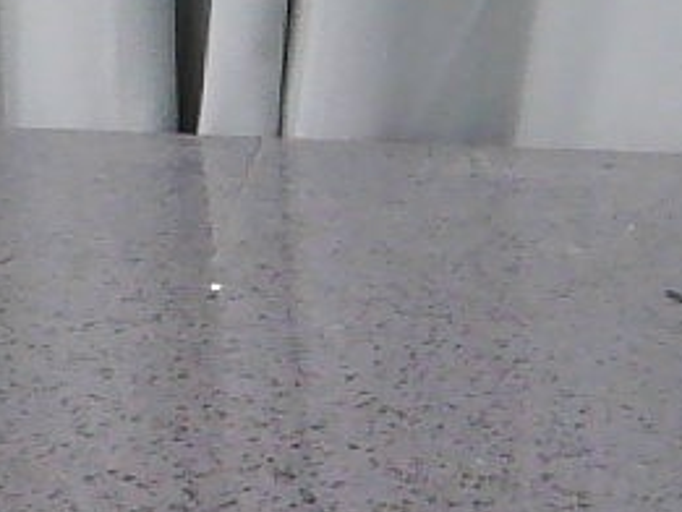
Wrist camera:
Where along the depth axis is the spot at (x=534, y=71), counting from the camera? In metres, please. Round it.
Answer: 0.68
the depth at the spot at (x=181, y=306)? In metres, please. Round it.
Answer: 0.44
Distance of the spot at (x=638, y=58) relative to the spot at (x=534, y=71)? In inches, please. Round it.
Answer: 2
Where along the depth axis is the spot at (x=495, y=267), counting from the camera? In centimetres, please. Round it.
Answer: 48
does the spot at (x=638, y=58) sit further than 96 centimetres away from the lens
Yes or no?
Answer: No.
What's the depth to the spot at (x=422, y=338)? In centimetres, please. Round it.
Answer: 42
